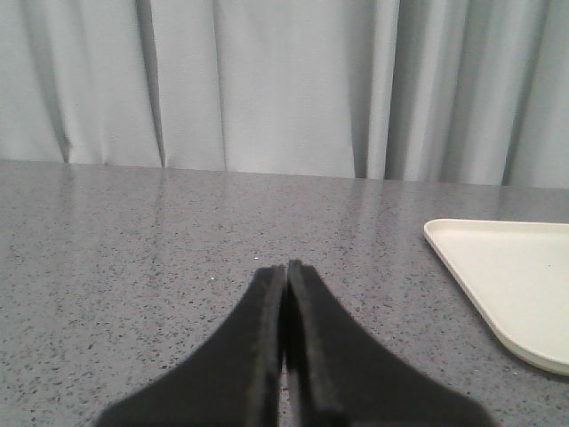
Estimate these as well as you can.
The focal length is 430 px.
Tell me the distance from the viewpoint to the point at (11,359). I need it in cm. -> 24.1 cm.
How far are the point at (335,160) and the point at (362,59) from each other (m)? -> 0.143 m.
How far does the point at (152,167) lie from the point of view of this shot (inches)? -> 24.6 in.
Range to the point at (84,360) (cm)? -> 24.3 cm.
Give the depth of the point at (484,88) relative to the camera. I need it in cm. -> 60.9 cm.
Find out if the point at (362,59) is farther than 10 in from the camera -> Yes.
